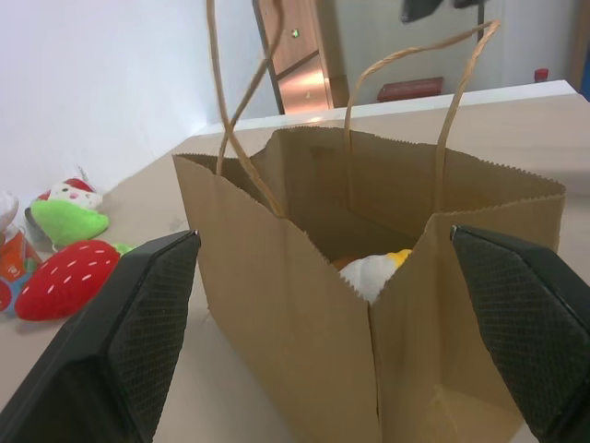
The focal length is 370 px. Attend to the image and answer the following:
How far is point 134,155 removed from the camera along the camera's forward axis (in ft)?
2.33

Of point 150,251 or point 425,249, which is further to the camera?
point 425,249

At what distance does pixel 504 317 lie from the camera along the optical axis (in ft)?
0.25

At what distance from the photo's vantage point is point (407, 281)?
4.70 inches

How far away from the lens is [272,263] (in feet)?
0.52

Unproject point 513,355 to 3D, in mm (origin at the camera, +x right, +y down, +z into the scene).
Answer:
(45, 27, 74)

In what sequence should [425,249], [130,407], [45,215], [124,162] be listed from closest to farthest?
1. [130,407]
2. [425,249]
3. [45,215]
4. [124,162]

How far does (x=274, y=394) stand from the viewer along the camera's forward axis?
0.693 feet

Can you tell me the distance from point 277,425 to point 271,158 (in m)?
0.18

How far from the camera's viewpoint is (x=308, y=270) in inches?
5.11

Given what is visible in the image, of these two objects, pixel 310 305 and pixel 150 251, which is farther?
pixel 310 305

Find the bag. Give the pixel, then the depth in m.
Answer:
(305, 313), 0.142 m

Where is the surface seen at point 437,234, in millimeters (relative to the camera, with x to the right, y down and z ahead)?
(49, 4, 124)

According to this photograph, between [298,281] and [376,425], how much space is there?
0.184 feet

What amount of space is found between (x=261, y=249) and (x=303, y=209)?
13.3cm

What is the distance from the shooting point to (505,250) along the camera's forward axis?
78mm

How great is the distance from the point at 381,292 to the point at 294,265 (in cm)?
4.0

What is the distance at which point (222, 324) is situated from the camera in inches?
10.27
